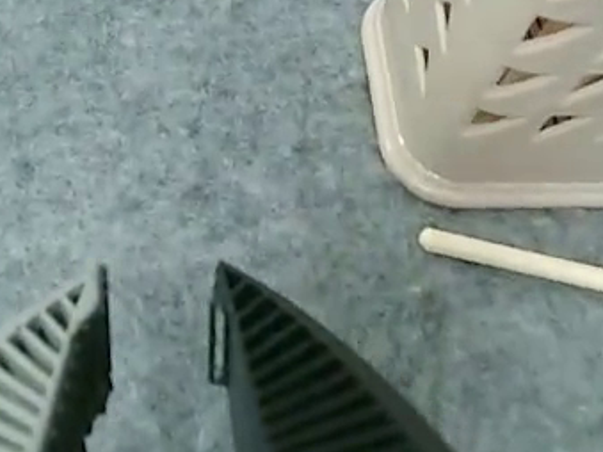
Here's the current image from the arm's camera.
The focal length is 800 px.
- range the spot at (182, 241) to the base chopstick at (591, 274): 9.7 centimetres.
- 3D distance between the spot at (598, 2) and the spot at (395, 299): 8.0 centimetres.
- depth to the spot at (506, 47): 17.4 centimetres.
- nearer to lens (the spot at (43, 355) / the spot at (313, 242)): The spot at (43, 355).
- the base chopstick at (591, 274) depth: 20.0 centimetres.
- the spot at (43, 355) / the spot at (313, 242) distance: 10.7 centimetres.
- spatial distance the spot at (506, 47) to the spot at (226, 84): 8.0 centimetres.
